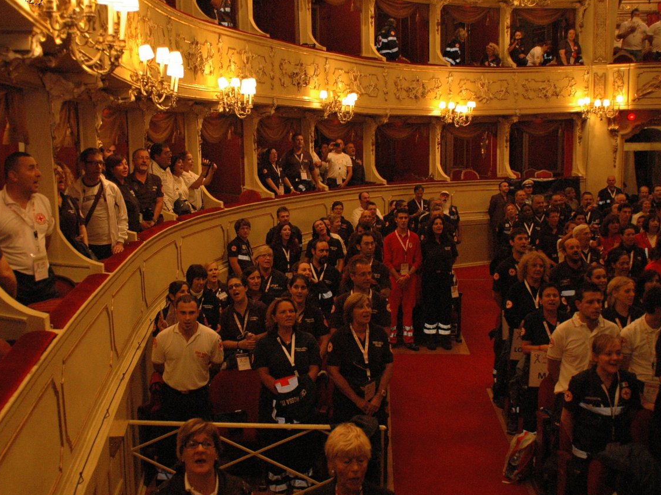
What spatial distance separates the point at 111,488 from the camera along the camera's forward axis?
14.2 feet

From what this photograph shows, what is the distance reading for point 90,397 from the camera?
160 inches

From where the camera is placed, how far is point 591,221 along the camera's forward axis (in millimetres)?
12345

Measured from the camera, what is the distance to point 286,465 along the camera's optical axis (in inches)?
202

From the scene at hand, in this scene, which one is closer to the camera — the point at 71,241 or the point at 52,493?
the point at 52,493

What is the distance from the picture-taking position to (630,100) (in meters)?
19.4

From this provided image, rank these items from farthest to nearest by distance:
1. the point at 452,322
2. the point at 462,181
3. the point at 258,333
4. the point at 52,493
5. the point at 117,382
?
1. the point at 462,181
2. the point at 452,322
3. the point at 258,333
4. the point at 117,382
5. the point at 52,493

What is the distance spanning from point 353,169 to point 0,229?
12.1 metres

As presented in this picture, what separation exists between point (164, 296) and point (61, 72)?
2.73 metres

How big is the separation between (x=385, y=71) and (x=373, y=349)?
1312 cm

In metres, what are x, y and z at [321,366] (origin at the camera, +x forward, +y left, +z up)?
(5.97, 0.09, -1.06)

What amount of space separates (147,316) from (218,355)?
1574 millimetres

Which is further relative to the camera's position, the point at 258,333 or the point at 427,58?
the point at 427,58

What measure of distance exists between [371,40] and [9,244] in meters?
14.9

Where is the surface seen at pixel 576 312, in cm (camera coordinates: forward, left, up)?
(558, -196, -52)

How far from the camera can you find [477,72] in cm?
1902

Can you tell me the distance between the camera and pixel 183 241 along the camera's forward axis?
26.5 ft

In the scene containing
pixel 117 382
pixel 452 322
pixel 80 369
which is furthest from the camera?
pixel 452 322

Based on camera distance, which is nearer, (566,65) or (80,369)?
(80,369)

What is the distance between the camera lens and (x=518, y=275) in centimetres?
692

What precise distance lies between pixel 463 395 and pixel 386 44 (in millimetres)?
12494

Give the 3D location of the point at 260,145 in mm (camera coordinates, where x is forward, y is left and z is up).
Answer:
(15025, 1567, 2266)

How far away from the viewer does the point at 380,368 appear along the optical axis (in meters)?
5.35
